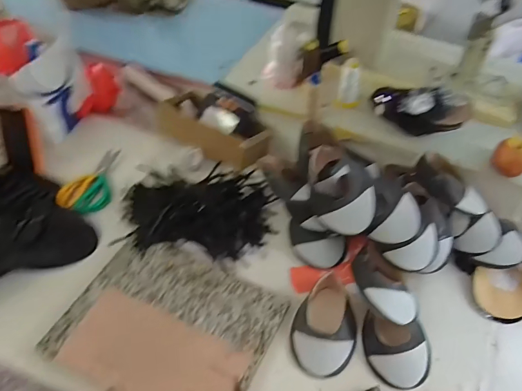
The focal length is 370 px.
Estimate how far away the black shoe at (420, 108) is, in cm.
90.3
